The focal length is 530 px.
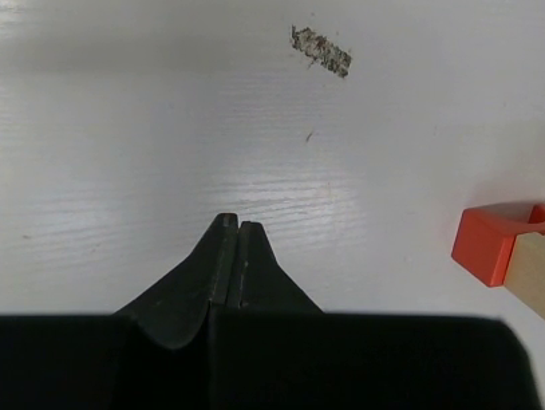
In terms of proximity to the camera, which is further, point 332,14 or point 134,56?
point 332,14

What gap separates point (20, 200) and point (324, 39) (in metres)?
0.132

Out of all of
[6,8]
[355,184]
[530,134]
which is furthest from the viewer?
[530,134]

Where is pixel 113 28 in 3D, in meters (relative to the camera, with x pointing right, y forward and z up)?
(-0.055, 0.177, 0.061)

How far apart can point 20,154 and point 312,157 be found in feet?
0.383

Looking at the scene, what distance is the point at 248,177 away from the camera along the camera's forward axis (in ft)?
0.730

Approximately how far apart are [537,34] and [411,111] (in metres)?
0.074

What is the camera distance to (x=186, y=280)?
0.323 ft

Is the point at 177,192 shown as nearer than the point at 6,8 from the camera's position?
No

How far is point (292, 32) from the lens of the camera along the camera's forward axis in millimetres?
202

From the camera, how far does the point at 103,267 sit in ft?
0.708

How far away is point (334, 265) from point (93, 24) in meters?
0.155

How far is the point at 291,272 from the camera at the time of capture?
25.3cm

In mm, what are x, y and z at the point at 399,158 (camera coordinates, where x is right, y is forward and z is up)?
(60, 248, 22)

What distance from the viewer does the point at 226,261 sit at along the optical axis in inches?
4.29

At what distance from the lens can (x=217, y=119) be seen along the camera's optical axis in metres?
0.206

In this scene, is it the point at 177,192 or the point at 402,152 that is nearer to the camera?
the point at 177,192

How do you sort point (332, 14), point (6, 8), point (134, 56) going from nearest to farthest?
point (6, 8) → point (134, 56) → point (332, 14)

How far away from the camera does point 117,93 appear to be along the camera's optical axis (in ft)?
0.615

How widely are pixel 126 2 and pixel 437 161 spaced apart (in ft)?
0.528

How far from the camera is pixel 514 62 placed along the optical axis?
24.8 cm

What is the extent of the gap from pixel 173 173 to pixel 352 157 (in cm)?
8.1

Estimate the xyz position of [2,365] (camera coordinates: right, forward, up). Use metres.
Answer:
(-0.017, 0.033, -0.010)
